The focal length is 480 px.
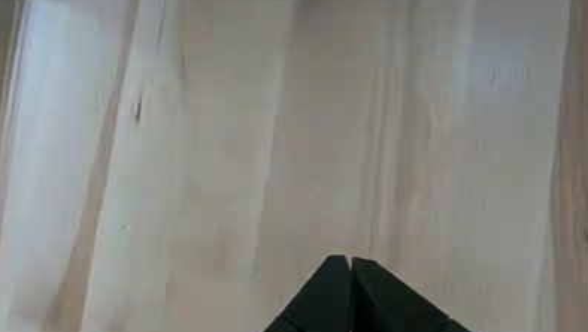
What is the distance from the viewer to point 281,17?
258 mm

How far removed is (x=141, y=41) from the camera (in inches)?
10.72

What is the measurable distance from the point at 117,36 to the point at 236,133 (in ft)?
0.297

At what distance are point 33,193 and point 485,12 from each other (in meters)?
0.257

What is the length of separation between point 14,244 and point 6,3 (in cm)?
14.1

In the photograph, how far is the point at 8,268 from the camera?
267mm

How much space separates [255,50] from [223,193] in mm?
77

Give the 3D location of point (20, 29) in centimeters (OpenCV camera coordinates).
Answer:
(-15.8, -7.9, 28.9)

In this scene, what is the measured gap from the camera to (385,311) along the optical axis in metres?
0.076

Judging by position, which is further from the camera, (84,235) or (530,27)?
(84,235)

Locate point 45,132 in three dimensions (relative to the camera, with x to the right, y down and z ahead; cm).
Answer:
(-13.8, -1.8, 27.5)

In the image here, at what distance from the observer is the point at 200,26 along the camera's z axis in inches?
10.49

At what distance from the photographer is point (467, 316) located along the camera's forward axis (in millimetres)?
217

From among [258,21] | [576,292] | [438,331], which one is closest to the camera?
[438,331]

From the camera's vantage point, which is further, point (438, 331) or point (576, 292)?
point (576, 292)

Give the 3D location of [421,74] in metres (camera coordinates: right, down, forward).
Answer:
(0.063, -0.045, 0.239)

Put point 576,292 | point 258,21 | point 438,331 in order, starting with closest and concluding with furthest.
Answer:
point 438,331
point 576,292
point 258,21

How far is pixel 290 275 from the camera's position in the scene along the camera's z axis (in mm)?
236

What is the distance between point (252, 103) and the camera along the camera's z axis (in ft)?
0.832

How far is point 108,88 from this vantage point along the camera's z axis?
0.892 ft

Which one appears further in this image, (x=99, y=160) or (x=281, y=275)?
(x=99, y=160)

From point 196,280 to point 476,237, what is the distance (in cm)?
14.0

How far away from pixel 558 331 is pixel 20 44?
323 mm
